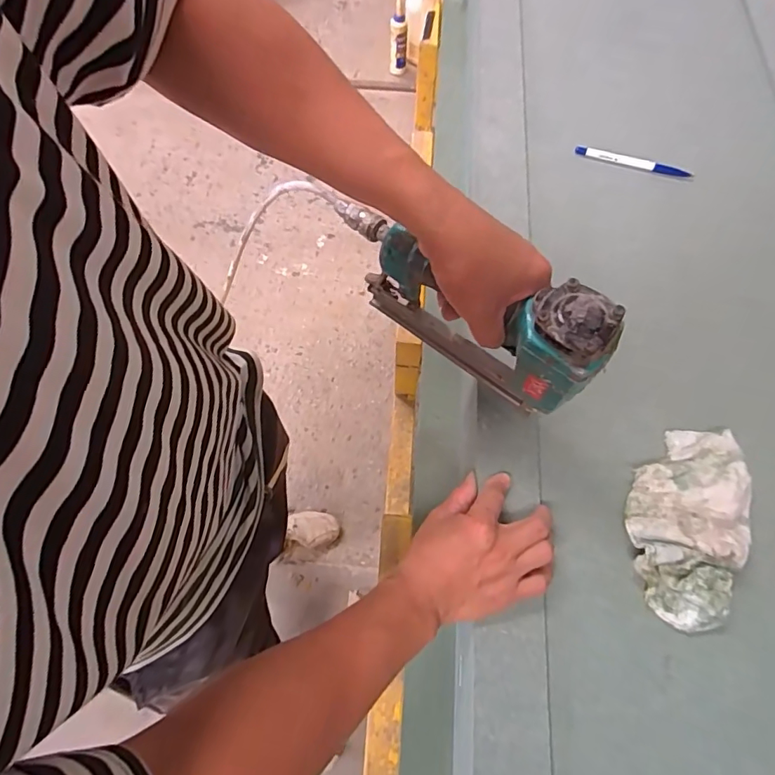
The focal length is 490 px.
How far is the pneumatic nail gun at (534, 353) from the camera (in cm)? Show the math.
Opposite edges: (369, 276), (596, 374)
True size across the line of sight ~ 21.3 cm
Size in the image = sqrt((596 - 369)**2 + (374 - 276)**2) = 247 px
Depth = focal length * true size / size in the image = 490 * 21.3 / 247 = 42.3 cm
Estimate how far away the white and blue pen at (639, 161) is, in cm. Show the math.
Opposite edges: (574, 149), (692, 176)
True size across the line of sight ~ 15.8 cm
Size in the image = sqrt((692 - 574)**2 + (176 - 149)**2) = 121 px
Depth = focal length * true size / size in the image = 490 * 15.8 / 121 = 64.0 cm
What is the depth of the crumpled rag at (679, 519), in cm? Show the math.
Opposite edges: (687, 430), (687, 634)
True size across the line of sight ~ 18.3 cm
Size in the image = 634 - 430 = 204 px
Depth = focal length * true size / size in the image = 490 * 18.3 / 204 = 44.0 cm
